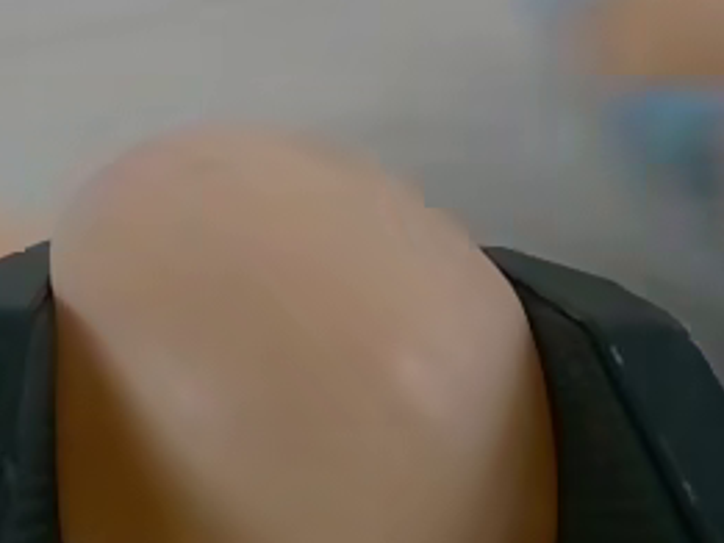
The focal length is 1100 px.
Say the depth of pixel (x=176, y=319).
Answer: 8 centimetres
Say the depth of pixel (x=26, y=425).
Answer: 7 centimetres
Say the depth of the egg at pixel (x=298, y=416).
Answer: 8 centimetres
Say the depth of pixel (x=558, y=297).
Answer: 9 centimetres
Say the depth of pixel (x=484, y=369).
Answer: 8 centimetres
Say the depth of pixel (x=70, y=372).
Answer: 8 centimetres
